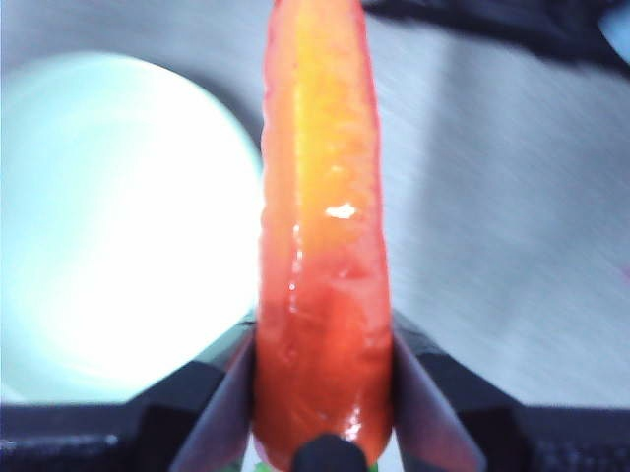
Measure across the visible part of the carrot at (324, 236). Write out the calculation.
True span ≈ 2.9 cm
Opposite edges: (262, 236), (383, 236)
Span in the image = 383 − 262 = 121 px
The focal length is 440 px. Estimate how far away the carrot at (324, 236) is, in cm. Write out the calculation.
Depth = focal length × true span ÷ span in the image = 440 × 2.9 ÷ 121 = 10.5 cm
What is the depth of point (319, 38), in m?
0.111
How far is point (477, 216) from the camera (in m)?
0.242
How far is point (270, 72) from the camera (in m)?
0.115
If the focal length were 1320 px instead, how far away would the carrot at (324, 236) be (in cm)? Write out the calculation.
Depth = focal length × true span ÷ span in the image = 1320 × 2.9 ÷ 121 = 31.6 cm
